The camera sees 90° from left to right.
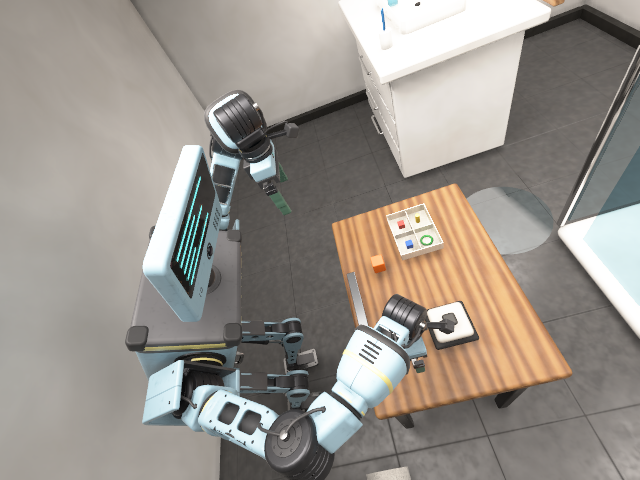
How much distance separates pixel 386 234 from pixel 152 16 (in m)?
2.47

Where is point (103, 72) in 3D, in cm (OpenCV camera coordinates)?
(-116.3, -90.0, 172.1)

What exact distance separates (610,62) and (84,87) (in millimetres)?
3435

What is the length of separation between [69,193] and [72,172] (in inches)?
4.19

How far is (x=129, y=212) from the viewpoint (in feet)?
5.19

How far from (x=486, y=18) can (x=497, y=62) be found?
23.4cm

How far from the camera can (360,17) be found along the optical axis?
6.700 feet

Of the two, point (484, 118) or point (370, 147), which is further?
point (370, 147)

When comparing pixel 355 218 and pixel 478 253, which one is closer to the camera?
pixel 478 253

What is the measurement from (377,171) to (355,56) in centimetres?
110.7

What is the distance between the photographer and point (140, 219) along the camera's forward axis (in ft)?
5.39

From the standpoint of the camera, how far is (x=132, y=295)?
4.713 feet

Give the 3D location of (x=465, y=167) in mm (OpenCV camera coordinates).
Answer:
(1015, -506, 2235)

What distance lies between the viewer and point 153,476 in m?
1.25

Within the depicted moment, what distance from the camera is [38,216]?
1133 millimetres

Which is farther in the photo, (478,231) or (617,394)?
(617,394)

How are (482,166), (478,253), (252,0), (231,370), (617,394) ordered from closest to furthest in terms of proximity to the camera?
(231,370), (478,253), (617,394), (482,166), (252,0)

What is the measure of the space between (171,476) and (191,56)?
2.79 m

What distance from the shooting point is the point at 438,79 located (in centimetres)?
175.5

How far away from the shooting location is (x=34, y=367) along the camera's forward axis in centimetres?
97.5

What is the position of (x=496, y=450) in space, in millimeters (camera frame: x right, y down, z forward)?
(745, 889, 1353)

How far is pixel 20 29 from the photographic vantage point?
4.266ft

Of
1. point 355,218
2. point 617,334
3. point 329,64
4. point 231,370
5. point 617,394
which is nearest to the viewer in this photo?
point 231,370
